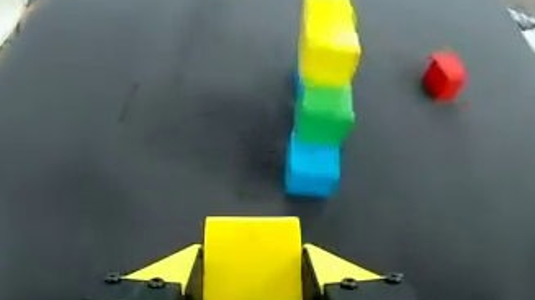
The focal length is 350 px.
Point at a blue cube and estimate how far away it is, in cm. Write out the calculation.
Pixel: (313, 164)
Edges: (287, 165), (339, 170)
Apparent size = √((339 − 287)² + (170 − 165)²) = 52 px
Physical size ≈ 3.3 cm
Distance from the camera = focal length × physical size ÷ apparent size = 350 × 3.3 ÷ 52 = 22.2 cm
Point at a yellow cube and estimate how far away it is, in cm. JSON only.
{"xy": [252, 254], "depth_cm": 10.1}
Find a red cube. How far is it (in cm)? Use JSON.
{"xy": [444, 74], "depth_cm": 27.5}
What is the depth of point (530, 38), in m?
1.42
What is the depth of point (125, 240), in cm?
20.2
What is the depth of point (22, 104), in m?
0.26
